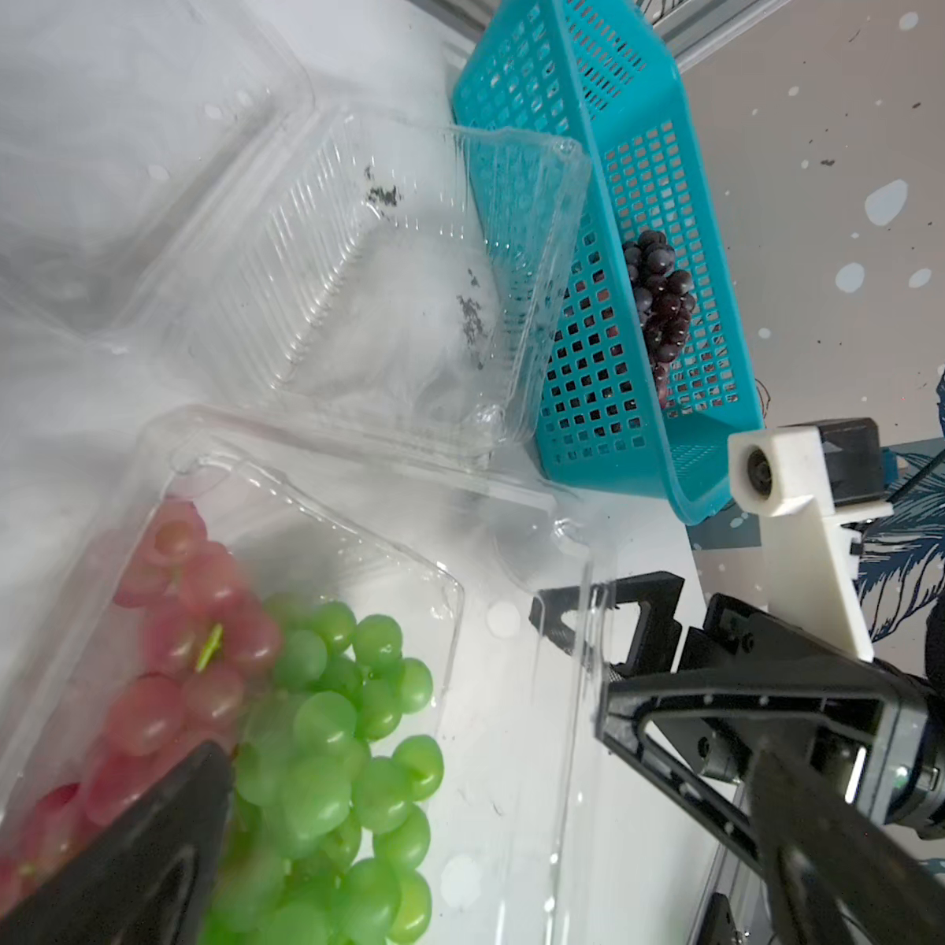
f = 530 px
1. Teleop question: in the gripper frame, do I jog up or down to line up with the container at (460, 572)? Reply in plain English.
To aim directly at the container at (460, 572), the end effector must shift, in its own frame, down.
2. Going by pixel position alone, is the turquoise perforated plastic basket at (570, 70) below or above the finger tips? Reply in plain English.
In the image, the turquoise perforated plastic basket at (570, 70) is above the finger tips.
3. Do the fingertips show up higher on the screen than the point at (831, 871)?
Yes.
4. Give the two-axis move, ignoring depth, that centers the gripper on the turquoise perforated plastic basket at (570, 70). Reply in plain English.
Approximately 1.8 inches to the right and 5.3 inches up.
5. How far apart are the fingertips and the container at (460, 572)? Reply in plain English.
approx 8.4 inches
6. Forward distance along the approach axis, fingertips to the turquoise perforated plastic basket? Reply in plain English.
About 11.3 inches, forward only.
